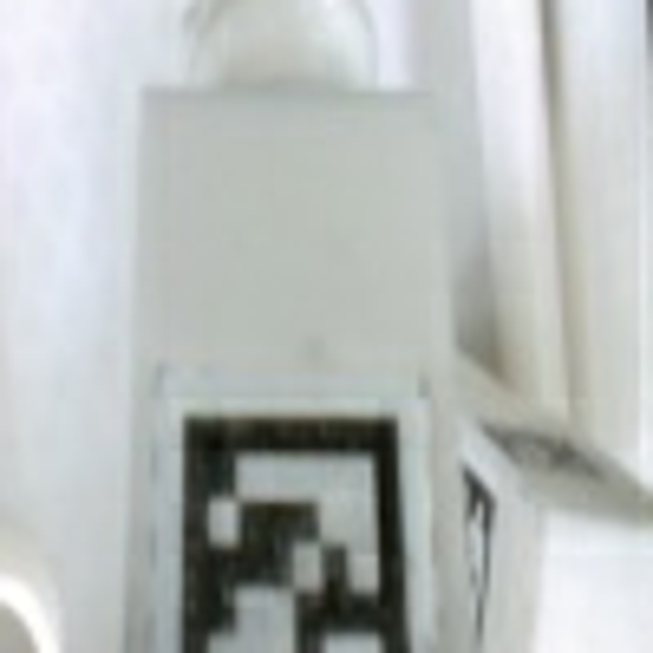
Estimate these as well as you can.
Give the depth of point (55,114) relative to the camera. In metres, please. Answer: 0.237 metres
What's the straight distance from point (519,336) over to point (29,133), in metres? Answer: 0.122 metres
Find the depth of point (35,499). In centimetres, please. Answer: 24.5 centimetres
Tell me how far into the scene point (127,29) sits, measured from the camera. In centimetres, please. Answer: 23.9 centimetres
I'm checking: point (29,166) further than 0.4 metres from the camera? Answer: no
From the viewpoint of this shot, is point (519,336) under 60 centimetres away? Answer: yes
